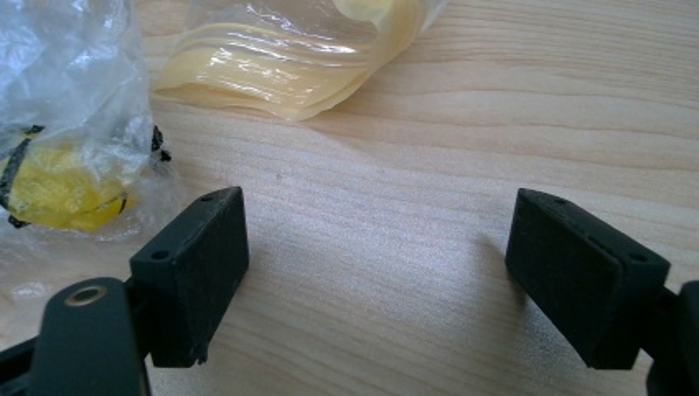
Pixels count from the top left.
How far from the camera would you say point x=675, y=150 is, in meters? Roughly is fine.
0.12 meters.
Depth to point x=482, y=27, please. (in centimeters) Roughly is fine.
15 centimeters.
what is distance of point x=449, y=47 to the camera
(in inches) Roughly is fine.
6 inches.
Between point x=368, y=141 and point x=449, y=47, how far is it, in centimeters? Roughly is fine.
6 centimeters.
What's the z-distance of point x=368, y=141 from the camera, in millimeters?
123 millimeters.
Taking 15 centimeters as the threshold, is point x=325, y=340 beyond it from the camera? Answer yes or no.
No.
